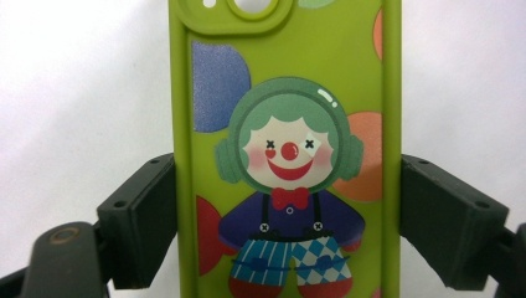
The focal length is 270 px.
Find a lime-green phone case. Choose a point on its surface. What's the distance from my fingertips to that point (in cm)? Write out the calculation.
Where the fingertips would meet: pixel (285, 167), depth ≈ 11.4 cm
Lime-green phone case: pixel (285, 65), depth ≈ 7.9 cm
Forward = object depth - fingertip depth = 7.9 - 11.4 = -3.5 cm
Right of the fingertips ≈ -0.3 cm
Down from the fingertips ≈ -3.2 cm
Distance = √(forward² + right² + down²) = √((-3.5)² + (-0.3)² + (-3.2)²) = 4.8 cm
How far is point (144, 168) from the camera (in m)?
0.08
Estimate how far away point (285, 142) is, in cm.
8.1
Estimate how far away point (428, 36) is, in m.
0.13
